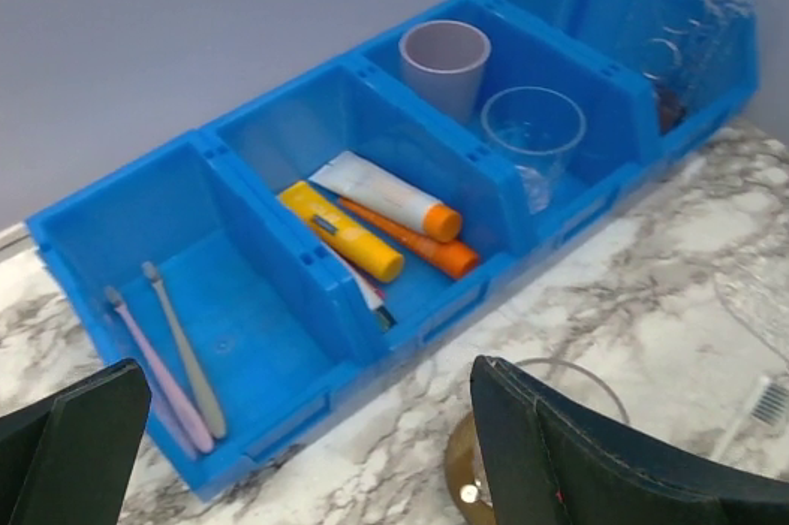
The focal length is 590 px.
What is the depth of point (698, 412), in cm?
43.5
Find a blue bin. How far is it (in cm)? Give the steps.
Position in the image: (292, 349)
Edges: (346, 53), (490, 297)
Apparent size = sqrt((490 - 346)**2 + (297 - 53)**2) = 283 px
True size ~ 24.9 cm
Depth = focal length * true size / apparent size = 590 * 24.9 / 283 = 51.9 cm
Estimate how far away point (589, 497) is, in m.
0.084
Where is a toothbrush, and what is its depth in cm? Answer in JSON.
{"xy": [205, 401], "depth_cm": 45.6}
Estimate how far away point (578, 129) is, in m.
0.483
